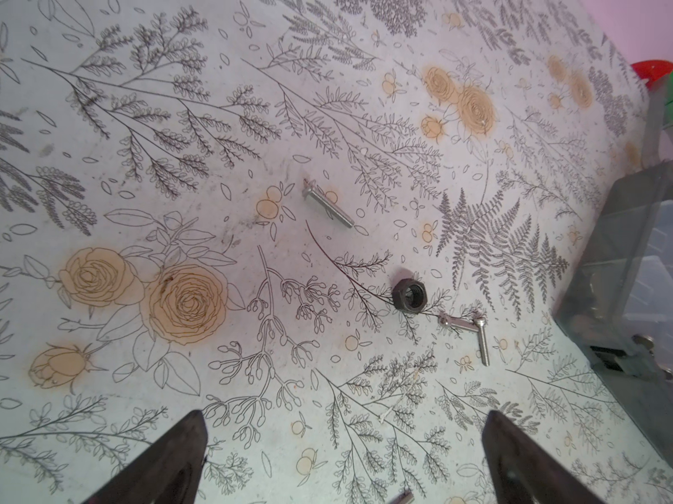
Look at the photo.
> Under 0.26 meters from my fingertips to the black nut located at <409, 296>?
Yes
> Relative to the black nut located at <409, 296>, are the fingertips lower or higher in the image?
Lower
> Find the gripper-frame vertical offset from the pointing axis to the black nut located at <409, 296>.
0.021 meters down
